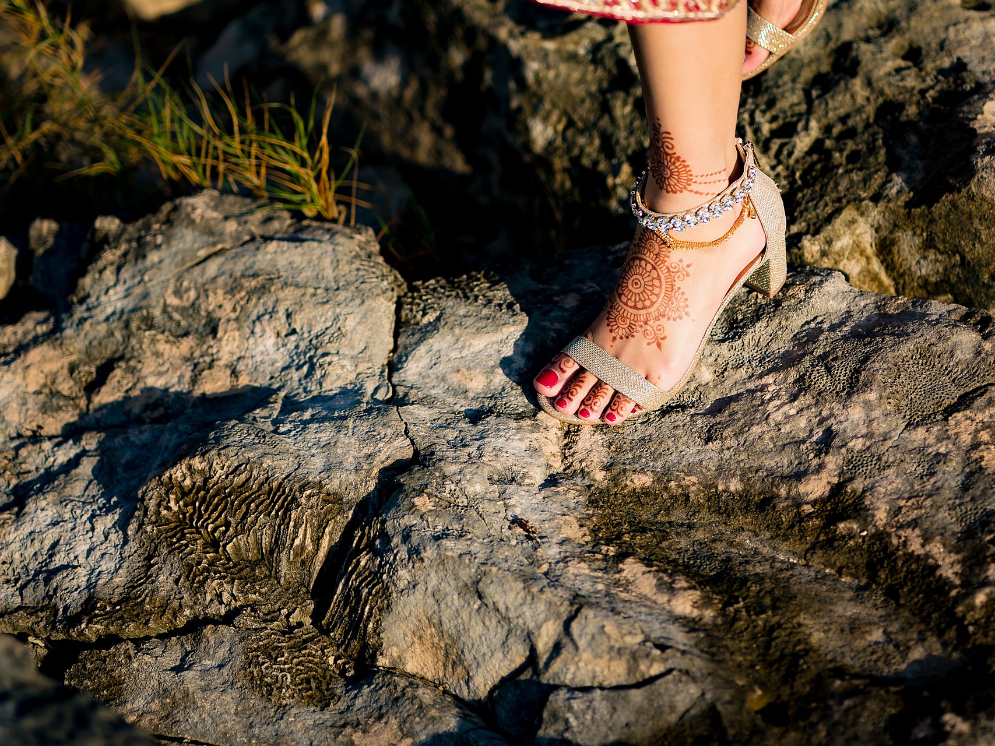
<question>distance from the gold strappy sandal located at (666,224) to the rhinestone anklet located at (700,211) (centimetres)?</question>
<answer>2.1</answer>
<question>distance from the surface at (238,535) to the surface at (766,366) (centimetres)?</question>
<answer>30.2</answer>
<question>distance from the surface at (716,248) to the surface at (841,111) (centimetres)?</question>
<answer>17.8</answer>
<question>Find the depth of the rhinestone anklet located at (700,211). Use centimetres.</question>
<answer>63.9</answer>
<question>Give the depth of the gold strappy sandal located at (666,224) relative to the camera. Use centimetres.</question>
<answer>64.3</answer>
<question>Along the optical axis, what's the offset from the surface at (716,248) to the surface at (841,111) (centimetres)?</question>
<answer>11.5</answer>
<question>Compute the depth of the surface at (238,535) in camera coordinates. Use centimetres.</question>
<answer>58.5</answer>
